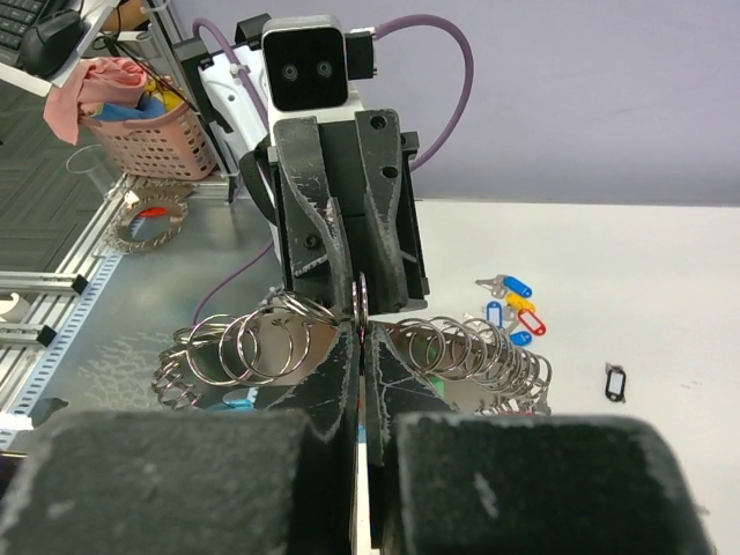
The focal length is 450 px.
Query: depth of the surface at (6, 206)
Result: 2303 millimetres
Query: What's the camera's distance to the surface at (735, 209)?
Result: 742 millimetres
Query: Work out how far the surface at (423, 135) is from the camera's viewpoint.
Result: 797 millimetres
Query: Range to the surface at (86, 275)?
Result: 832 millimetres
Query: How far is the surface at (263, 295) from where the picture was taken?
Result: 753 millimetres
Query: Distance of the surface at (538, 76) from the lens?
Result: 683 millimetres
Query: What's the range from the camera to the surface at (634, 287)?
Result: 678 millimetres
